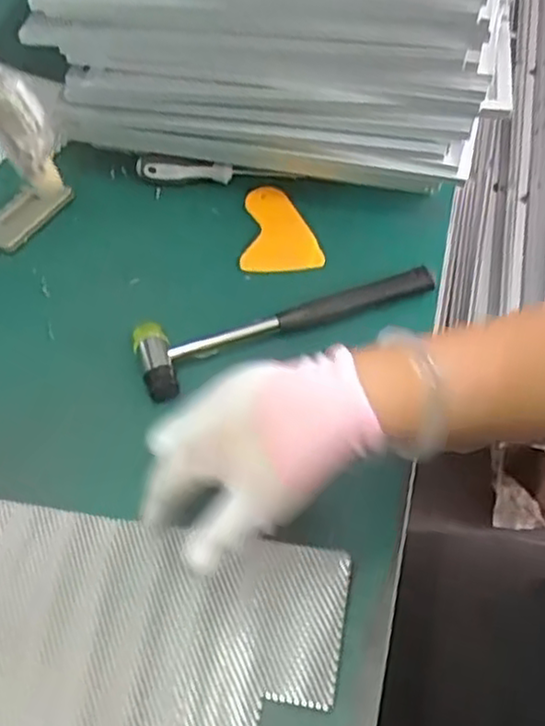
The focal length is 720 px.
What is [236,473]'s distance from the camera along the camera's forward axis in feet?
1.341

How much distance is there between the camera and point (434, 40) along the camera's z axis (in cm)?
48.5

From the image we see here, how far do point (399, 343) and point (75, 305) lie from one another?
0.982ft

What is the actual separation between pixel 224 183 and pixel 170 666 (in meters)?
0.413

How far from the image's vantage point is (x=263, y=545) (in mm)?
468

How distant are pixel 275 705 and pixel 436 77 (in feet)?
1.411

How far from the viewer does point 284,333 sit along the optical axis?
0.567 metres

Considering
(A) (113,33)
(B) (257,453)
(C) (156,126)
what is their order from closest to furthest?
(B) (257,453) < (A) (113,33) < (C) (156,126)

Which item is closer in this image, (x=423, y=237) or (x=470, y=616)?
(x=470, y=616)

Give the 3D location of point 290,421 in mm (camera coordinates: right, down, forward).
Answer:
(10, 33, 410)

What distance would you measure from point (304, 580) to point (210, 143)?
1.173 ft

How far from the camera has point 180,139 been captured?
60.5 centimetres

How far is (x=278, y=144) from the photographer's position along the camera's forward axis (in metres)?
0.581

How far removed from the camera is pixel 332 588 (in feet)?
1.497

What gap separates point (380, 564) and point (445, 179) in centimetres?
30.3

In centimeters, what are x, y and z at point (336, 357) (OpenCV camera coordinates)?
(3.7, -0.3, 42.1)

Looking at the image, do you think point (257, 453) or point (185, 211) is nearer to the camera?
point (257, 453)

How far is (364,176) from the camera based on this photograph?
1.963ft

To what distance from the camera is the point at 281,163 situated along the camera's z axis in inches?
23.74

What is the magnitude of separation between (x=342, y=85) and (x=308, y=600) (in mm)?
365

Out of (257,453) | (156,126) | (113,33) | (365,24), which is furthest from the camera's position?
(156,126)

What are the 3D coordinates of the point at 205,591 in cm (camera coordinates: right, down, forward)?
(-4.2, 14.4, 46.5)

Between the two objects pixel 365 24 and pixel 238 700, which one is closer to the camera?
pixel 238 700
